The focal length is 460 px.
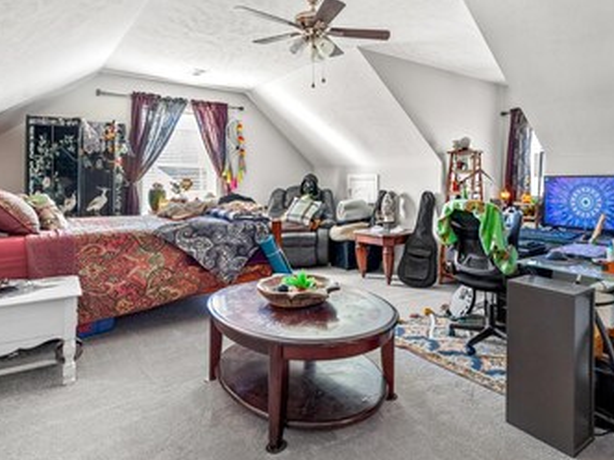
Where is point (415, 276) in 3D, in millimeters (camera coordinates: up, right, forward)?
(-473, 1176, 4733)

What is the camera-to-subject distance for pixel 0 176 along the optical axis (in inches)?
226

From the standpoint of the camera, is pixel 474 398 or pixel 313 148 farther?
pixel 313 148

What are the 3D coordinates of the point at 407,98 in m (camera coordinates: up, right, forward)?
(1.40, 1.09, 4.61)

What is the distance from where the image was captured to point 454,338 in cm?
316

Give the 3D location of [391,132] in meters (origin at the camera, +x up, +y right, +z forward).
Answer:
(1.15, 1.01, 5.11)

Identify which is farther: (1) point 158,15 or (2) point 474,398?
(1) point 158,15

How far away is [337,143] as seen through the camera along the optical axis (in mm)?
6146

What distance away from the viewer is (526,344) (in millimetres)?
1942

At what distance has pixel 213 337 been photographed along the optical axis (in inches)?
108

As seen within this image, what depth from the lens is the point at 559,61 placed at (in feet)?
9.39

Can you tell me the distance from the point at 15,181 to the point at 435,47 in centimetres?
478

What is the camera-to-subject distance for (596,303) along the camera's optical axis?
194cm

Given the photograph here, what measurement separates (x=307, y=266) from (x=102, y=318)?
2787mm

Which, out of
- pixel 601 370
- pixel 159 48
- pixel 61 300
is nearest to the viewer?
pixel 601 370

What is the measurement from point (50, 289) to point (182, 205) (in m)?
1.80

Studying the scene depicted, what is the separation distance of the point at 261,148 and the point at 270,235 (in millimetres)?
3092

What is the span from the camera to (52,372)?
10.0 ft

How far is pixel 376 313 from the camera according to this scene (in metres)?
2.28

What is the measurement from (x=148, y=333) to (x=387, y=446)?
222 centimetres

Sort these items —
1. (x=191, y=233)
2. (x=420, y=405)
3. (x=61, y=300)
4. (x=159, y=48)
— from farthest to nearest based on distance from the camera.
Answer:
(x=159, y=48)
(x=191, y=233)
(x=61, y=300)
(x=420, y=405)

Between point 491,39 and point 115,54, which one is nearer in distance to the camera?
point 491,39

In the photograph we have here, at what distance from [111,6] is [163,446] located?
2.51m
